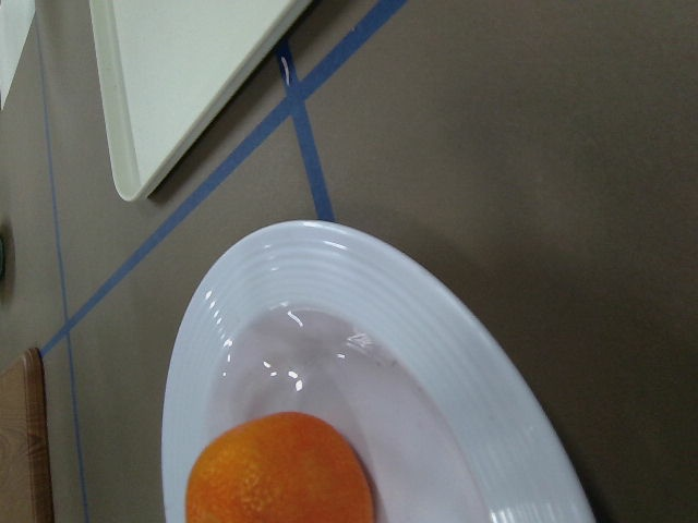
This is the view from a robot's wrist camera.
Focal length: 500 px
Input: The spot at pixel column 479, row 63 is less than 0.11 m from camera, true?
Output: Nope
Input: Does the camera see the spot at pixel column 645, row 96 at a greater distance than the spot at pixel column 17, row 447?
Output: Nope
Input: Checking: how far is the spot at pixel column 28, row 307 from my camera right now? A rough figure will do.
Output: 0.63 m
Input: how far away is the spot at pixel column 666, row 474 from the camera in this shot
A rough figure will do.
Output: 0.13 m
Input: What's the camera's distance to the spot at pixel column 329, row 318? A rough figure will do.
Output: 0.18 m
Input: distance from camera to the spot at pixel column 557, row 339? A rough figure will do.
Output: 0.15 m
